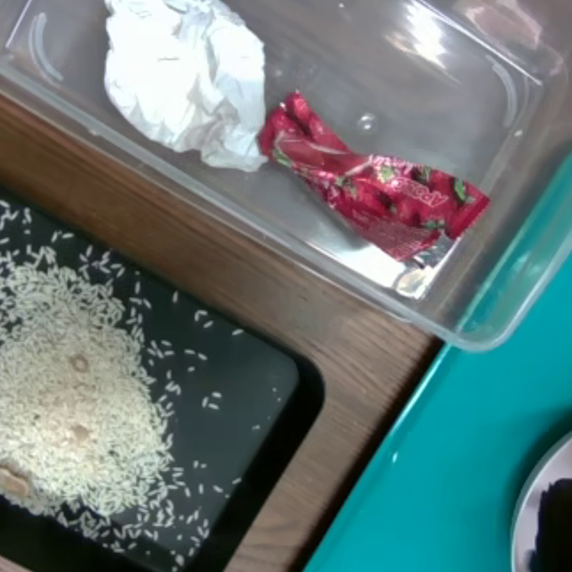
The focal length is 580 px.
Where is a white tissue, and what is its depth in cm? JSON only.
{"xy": [185, 66], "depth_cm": 30.4}
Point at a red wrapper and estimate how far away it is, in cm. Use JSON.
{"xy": [404, 202], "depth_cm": 30.8}
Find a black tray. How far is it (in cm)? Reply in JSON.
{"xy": [243, 440], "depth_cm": 36.5}
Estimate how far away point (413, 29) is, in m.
0.347
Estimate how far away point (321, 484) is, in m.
0.374
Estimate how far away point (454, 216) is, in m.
0.291
